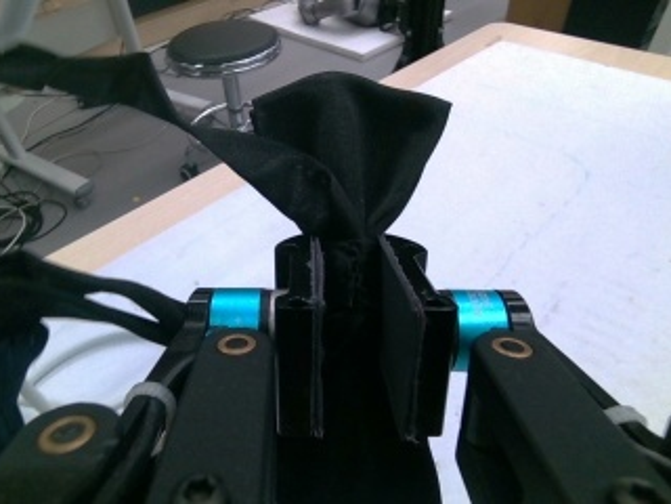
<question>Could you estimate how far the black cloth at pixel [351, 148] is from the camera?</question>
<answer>3.5 in</answer>
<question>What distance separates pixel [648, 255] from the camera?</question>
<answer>12.4 in</answer>
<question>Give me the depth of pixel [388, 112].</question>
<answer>3.6 in</answer>
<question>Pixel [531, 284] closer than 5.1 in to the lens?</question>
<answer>no</answer>
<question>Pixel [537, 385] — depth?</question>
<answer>2.5 in</answer>
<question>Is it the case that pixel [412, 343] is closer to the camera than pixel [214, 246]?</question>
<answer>yes</answer>
